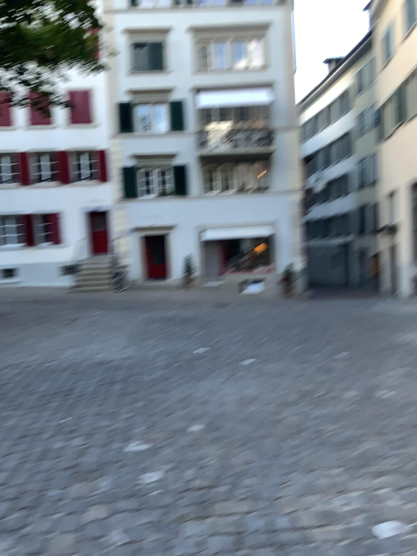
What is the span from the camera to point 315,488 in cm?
253

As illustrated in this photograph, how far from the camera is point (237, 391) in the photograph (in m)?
4.34

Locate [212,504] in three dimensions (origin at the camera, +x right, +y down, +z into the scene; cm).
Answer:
(3, 120, 239)

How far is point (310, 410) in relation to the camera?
380 centimetres

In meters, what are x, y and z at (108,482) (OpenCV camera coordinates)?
(-0.57, 1.21, 2.65)

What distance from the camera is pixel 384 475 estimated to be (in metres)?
2.66

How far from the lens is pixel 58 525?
2270 millimetres

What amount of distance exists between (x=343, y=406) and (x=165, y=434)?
1.54 m

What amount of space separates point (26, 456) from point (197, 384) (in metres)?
1.87

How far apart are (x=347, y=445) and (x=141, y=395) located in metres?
1.90

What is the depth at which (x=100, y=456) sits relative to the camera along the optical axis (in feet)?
9.79

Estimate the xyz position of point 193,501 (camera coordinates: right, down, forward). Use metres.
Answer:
(-0.07, 1.20, 2.41)

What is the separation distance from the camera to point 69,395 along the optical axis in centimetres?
422

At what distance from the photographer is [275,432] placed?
11.0ft

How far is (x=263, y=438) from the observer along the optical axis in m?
3.23
